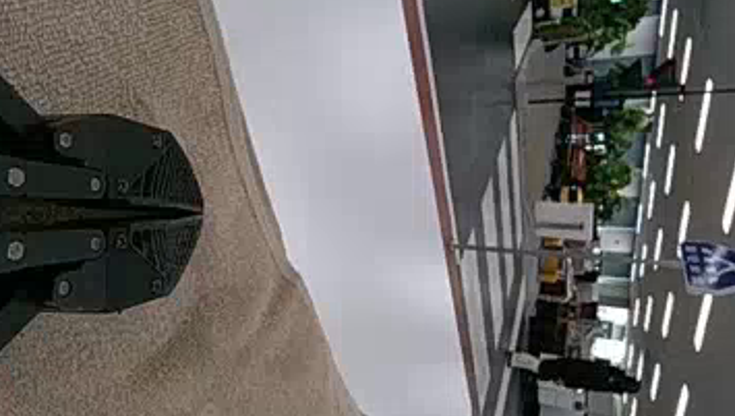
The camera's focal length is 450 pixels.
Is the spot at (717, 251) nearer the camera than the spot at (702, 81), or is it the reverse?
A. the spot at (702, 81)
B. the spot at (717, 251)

B

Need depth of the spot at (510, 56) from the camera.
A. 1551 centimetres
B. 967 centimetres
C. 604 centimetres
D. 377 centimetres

C

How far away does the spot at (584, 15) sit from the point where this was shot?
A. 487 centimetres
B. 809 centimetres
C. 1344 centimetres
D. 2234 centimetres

B

